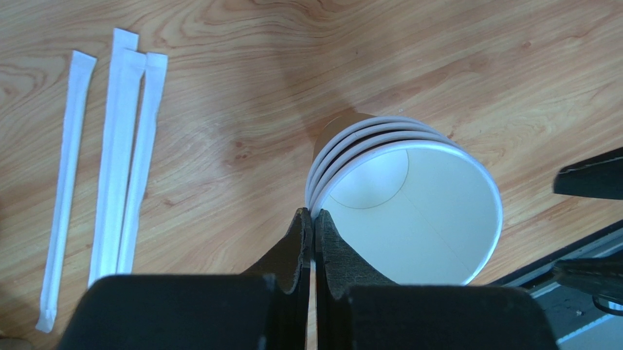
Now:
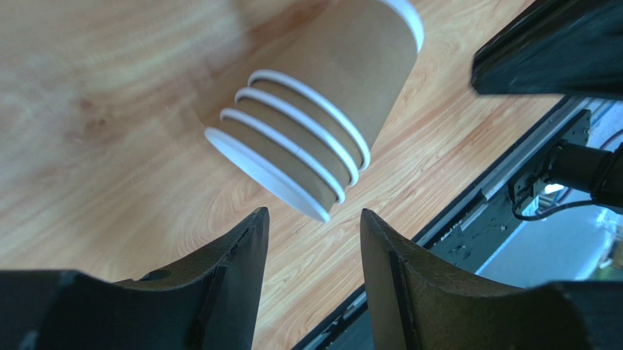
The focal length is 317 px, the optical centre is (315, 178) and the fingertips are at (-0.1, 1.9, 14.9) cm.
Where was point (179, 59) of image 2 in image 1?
[301, 121]
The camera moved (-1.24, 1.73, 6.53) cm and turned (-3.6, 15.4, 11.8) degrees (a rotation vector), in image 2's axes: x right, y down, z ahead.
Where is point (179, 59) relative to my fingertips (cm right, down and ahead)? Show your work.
Same point in image 1: (301, 121)
Lens distortion: small
Without the rotation = (301, 121) rotated by (3.6, -15.4, -11.8) degrees = (198, 110)
Disparity in y = 110 − 59 = 51 px
Pixels from centre = 110 − 178 = -68 px
Depth = (focal length × move down − pixels from centre × move ahead) / disparity = (317 × 1.73 − (-68) × 6.53) / 51 = (548.41 − (-444.04)) / 51 = 992.45 / 51 = 19.5 cm
Right of the camera ≈ -8.5 cm
Down from the camera ≈ -7.4 cm
Offset = (right, down, depth) − fingertips = (-8.5, -7.4, 19.5) − (-0.1, 1.9, 14.9) = (-8.4, -9.3, 4.6) cm
Would closing now pinch that exact spot? no
